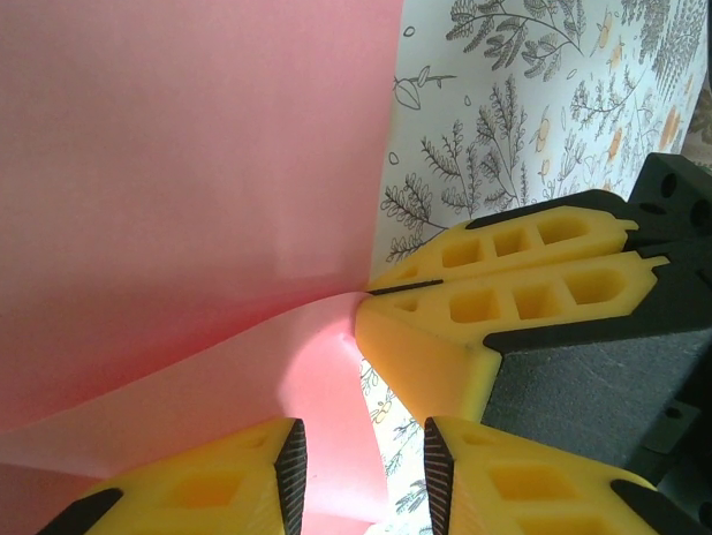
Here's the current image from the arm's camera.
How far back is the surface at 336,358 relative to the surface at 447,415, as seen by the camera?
It's 3.3 cm farther away.
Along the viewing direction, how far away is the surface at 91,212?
6.7 cm or so.
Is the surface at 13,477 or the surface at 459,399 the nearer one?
Looks like the surface at 13,477.
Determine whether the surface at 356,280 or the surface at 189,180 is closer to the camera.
The surface at 189,180 is nearer the lens.
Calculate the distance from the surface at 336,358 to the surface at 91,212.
I'd say 7.1 cm.
